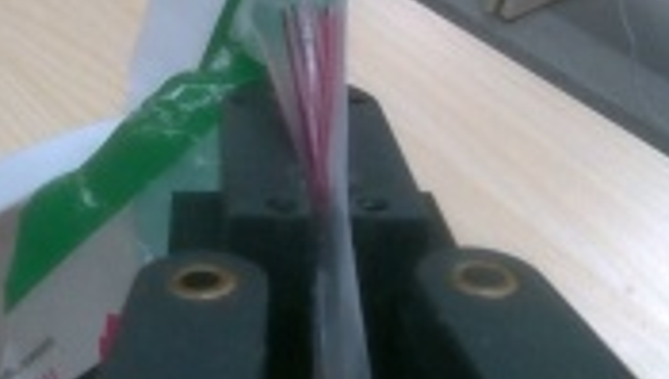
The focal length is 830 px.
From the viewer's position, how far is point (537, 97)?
0.526 metres

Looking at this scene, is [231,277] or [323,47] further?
[323,47]

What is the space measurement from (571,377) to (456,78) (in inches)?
18.56

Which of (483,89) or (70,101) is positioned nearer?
(70,101)

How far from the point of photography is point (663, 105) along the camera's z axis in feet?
6.228

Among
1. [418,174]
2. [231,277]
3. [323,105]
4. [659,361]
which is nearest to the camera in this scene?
[231,277]

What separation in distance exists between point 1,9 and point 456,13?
160.7 centimetres

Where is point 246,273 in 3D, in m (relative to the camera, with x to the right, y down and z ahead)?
(-0.008, 0.007, 0.073)

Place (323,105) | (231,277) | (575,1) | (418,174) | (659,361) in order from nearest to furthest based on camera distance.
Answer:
(231,277) < (323,105) < (659,361) < (418,174) < (575,1)

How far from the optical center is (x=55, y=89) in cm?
42.9

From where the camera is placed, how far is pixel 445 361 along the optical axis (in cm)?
6.6

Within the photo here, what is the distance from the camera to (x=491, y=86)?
52.5 centimetres

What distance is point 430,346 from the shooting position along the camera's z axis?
6.9cm

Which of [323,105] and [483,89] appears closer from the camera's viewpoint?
[323,105]

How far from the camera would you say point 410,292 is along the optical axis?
72mm

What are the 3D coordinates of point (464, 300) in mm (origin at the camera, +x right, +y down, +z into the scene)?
(10, 9, 70)

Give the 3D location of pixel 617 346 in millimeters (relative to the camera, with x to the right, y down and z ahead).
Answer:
(120, 66, 393)

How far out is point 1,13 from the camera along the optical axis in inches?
18.37

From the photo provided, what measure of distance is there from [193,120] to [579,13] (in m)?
2.131

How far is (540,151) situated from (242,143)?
413 mm

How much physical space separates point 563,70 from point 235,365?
193.3 cm

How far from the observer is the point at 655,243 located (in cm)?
45.1

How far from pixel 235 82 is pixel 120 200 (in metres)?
0.023
